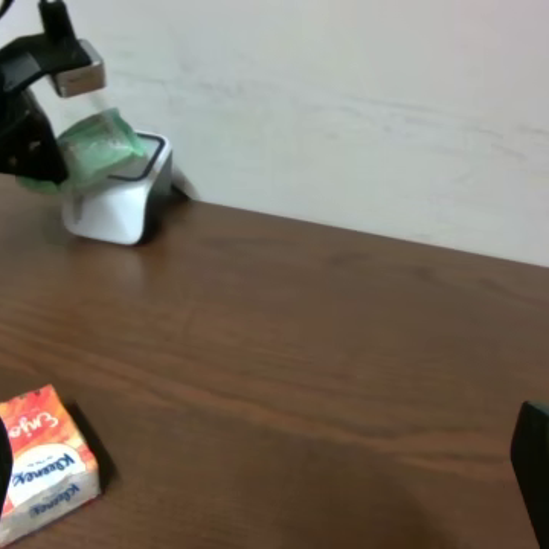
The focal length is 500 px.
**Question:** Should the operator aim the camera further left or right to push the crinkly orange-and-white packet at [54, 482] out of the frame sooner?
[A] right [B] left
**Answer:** [A] right

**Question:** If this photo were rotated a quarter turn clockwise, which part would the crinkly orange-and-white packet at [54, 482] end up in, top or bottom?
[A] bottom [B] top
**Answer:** [B] top

